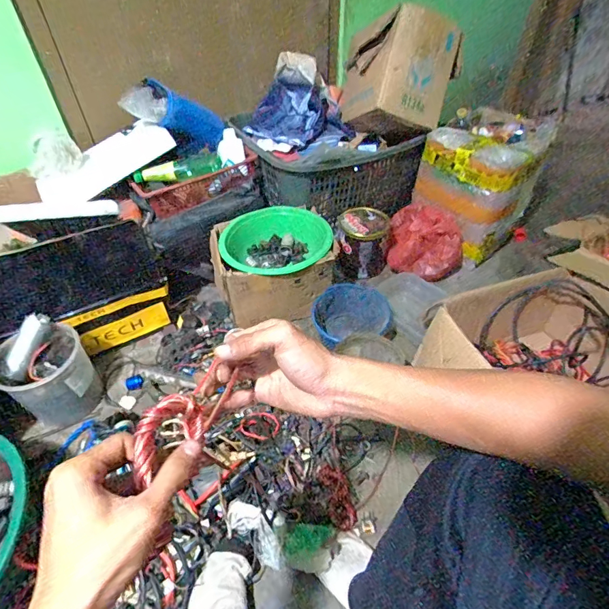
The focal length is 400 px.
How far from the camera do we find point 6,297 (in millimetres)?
808

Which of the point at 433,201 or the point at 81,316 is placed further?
the point at 433,201

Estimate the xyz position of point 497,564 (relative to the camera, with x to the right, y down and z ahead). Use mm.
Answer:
(185, 248, 381)

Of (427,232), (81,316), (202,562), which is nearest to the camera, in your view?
(202,562)

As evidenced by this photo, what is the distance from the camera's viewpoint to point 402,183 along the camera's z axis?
123.8cm

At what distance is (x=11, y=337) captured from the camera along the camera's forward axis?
2.680 ft

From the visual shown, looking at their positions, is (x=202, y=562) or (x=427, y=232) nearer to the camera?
(x=202, y=562)

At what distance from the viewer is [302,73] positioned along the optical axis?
1175mm

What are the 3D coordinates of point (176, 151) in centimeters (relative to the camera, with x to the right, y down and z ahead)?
(-32.7, -39.1, 101.8)

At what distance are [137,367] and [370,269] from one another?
0.69 meters

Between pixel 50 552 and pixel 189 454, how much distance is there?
9.5 centimetres

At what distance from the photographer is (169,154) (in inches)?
39.84

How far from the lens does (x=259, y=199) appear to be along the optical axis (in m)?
1.14

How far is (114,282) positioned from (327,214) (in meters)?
0.59

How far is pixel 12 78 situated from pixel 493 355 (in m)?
1.25

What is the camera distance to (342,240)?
1.13 metres

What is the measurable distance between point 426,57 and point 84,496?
118.5cm

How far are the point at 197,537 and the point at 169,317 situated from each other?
1.761 ft

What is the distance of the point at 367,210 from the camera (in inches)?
46.54

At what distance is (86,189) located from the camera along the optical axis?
3.142 ft

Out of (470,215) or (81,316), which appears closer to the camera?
(81,316)

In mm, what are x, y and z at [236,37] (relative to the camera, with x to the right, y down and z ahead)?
(-206, -805, 1198)

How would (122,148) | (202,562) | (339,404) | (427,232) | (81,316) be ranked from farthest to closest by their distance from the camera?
(427,232), (122,148), (81,316), (202,562), (339,404)
